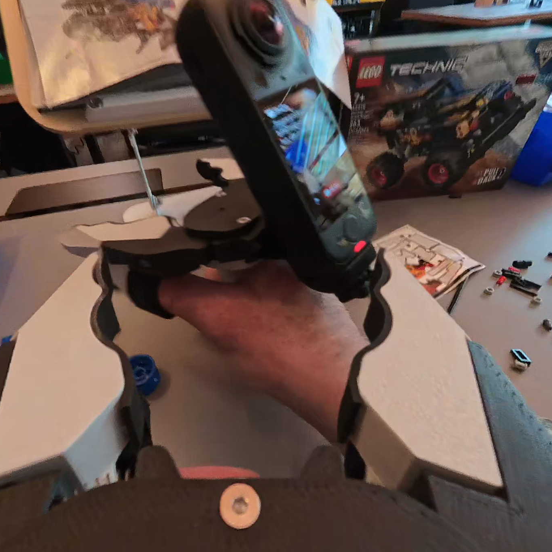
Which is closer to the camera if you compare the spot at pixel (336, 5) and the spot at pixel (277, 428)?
spot at pixel (277, 428)
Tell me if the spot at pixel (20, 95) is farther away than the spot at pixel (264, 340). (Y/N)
Y
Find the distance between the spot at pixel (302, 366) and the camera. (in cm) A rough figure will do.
16
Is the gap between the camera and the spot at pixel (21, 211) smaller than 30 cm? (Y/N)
N
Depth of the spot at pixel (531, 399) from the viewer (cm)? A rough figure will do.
28
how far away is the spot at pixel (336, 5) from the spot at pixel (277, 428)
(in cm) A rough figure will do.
478
